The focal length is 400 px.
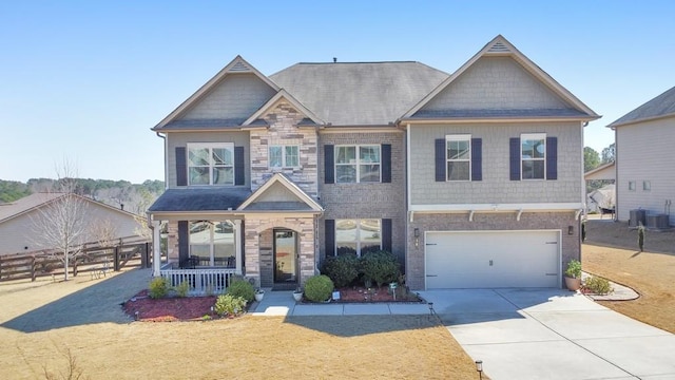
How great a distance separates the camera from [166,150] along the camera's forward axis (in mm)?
16641

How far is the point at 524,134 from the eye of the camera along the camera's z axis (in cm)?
1510

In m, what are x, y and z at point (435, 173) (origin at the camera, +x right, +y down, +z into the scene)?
(3.63, -0.61, 14.98)

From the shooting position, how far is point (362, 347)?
9.75 meters

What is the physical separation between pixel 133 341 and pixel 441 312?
8806mm

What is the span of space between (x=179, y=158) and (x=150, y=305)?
5986 mm

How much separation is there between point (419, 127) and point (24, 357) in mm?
13337

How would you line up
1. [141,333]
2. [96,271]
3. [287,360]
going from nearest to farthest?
[287,360]
[141,333]
[96,271]

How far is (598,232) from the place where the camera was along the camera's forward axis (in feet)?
95.9

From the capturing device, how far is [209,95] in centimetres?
1681

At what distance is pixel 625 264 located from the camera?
1894 centimetres

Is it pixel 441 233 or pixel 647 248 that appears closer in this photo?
pixel 441 233

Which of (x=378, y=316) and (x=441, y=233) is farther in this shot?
(x=441, y=233)

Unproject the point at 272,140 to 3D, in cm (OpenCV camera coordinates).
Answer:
(-257, -194, 1594)

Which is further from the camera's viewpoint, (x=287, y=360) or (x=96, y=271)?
(x=96, y=271)

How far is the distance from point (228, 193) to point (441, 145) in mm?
8587

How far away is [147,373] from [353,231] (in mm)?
9528

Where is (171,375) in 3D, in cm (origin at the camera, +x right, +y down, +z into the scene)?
(-348, 387, 842)

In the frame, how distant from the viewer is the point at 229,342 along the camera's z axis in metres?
10.2

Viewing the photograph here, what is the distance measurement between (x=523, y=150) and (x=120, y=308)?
605 inches

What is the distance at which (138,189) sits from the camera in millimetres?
79438

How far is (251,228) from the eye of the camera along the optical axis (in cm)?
1491

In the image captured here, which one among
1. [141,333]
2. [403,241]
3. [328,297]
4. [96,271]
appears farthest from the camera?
[96,271]
